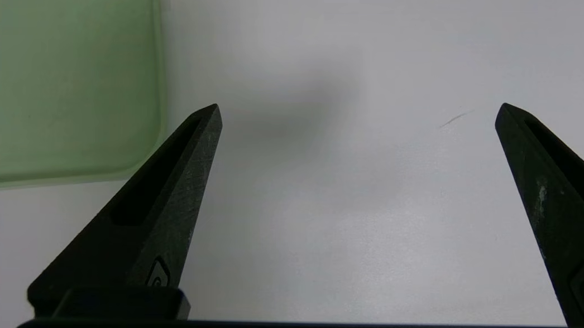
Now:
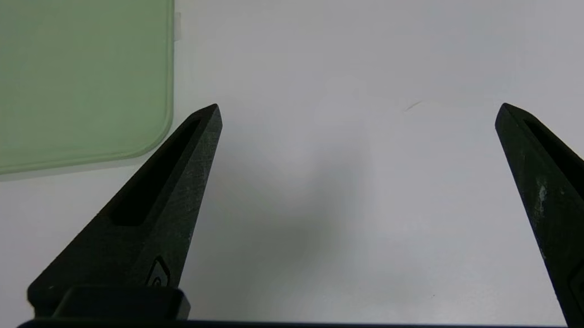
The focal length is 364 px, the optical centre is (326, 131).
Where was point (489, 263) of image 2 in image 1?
[502, 294]
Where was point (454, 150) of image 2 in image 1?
[485, 176]
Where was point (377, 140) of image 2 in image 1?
[405, 160]
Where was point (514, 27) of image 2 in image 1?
[575, 27]
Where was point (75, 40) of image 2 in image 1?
[25, 1]
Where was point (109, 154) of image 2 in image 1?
[93, 163]
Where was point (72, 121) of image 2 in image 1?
[40, 118]
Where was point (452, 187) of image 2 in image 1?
[477, 217]
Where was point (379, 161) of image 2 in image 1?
[405, 185]
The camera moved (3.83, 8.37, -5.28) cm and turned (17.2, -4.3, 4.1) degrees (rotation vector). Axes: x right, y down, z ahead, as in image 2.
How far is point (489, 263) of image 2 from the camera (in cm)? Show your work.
In image 1: (502, 294)
Lens distortion: small
With the camera's turn undone = (502, 294) rotated by (-17.2, 4.3, -4.1) degrees = (599, 445)
Shift in y = 445 − 263 = 182 px
Pixels from centre = 445 − 131 = 314 px
Depth = (focal length × move down − pixels from centre × move ahead) / shift = (364 × 8.37 − 314 × (-5.28)) / 182 = (3046.68 − (-1657.92)) / 182 = 4704.6 / 182 = 25.8 cm
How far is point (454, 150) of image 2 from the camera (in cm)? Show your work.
In image 1: (485, 176)
Lens distortion: small
With the camera's turn undone = (485, 176) rotated by (-17.2, 4.3, -4.1) degrees = (542, 285)
Shift in y = 285 − 150 = 135 px
Pixels from centre = 285 − 131 = 154 px
Depth = (focal length × move down − pixels from centre × move ahead) / shift = (364 × 8.37 − 154 × (-5.28)) / 135 = (3046.68 − (-813.12)) / 135 = 3859.8 / 135 = 28.6 cm
